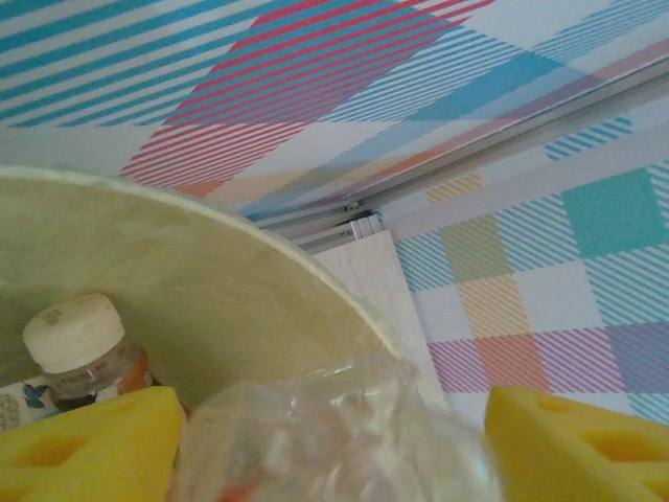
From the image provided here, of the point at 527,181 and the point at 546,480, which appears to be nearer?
the point at 546,480

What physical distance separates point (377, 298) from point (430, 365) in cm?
15.4

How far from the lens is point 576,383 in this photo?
0.538 m

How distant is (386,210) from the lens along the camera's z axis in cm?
67.0

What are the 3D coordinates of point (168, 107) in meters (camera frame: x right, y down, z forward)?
(-0.057, -0.051, 0.145)

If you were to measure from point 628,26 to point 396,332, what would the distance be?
46.5 centimetres

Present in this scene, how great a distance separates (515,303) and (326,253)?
0.271 m

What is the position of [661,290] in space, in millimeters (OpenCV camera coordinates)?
(373, 42, 455)

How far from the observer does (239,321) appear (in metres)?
0.173

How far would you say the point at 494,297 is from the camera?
1.917 feet

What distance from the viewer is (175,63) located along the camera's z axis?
0.118m

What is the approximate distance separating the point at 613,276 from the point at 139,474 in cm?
55.2

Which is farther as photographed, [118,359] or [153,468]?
[118,359]

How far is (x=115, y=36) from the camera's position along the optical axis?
0.321 feet

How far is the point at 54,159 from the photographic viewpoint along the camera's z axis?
0.152 metres

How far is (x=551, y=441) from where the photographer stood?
0.067 metres

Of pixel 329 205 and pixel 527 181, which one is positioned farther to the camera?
pixel 329 205

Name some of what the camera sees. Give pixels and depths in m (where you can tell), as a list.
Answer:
- white-capped bottle [78,340]: 0.148 m
- crumpled clear bottle [324,434]
